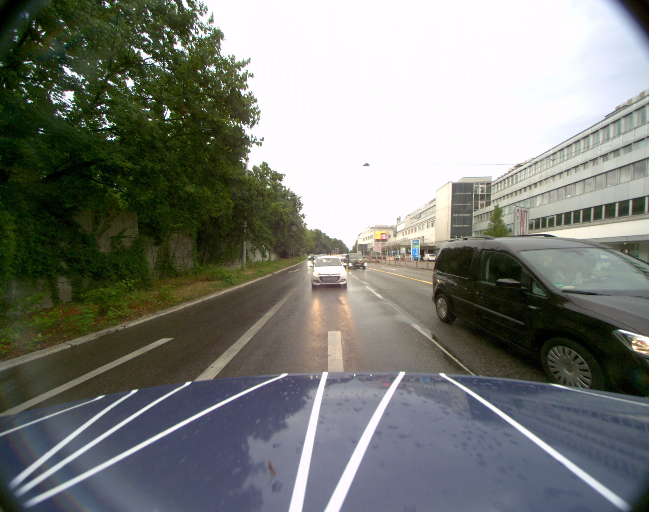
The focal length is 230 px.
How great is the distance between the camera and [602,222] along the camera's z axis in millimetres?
24655

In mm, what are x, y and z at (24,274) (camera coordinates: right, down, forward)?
(-8051, 415, 6095)

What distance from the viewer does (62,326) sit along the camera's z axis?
5.14 m

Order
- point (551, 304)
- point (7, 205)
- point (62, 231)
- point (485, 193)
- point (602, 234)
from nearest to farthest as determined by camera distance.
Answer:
point (551, 304), point (7, 205), point (62, 231), point (602, 234), point (485, 193)

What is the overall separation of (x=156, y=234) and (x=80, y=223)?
9.42 ft

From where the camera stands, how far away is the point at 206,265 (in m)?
17.6

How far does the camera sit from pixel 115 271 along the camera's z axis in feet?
26.6

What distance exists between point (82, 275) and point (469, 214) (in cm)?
6274

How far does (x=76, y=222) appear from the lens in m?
7.62

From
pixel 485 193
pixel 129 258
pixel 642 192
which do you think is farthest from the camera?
pixel 485 193

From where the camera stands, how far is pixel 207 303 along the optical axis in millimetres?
8623

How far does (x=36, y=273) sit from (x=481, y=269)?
10.8 meters

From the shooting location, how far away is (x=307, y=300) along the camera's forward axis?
8486mm

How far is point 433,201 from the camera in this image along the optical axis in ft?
216

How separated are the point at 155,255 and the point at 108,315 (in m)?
7.70

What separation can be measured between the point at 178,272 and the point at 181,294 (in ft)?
16.6

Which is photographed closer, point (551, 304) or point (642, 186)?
point (551, 304)

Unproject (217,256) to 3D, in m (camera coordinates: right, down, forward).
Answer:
(-8.62, -0.16, 18.15)

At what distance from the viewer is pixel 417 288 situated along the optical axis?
10.4m

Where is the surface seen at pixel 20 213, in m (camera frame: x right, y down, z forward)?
(-8.00, -1.17, 5.99)

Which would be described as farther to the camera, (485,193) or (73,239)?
(485,193)

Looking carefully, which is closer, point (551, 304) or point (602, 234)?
point (551, 304)

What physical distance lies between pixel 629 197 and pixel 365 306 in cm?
3277
